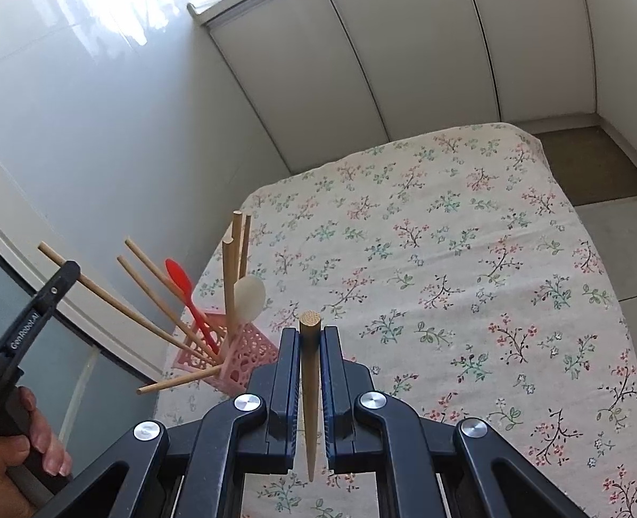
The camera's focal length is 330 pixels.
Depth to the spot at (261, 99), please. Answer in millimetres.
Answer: ~1017 millimetres
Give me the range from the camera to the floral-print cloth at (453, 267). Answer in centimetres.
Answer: ~38.5 centimetres
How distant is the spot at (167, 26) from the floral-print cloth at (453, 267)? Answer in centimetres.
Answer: ~93.3 centimetres
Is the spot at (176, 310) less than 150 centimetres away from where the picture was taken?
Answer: Yes
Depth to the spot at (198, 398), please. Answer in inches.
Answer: ~15.6 inches
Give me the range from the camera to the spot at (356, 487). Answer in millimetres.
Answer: ~258 millimetres
